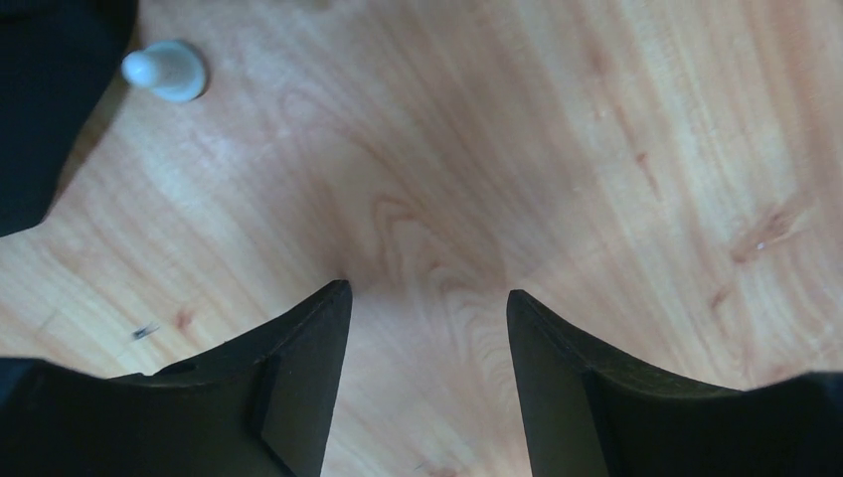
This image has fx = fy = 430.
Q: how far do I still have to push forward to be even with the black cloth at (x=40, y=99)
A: 1.0 centimeters
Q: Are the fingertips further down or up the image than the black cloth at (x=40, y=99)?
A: Down
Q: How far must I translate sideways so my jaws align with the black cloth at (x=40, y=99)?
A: Left: 9.5 centimeters
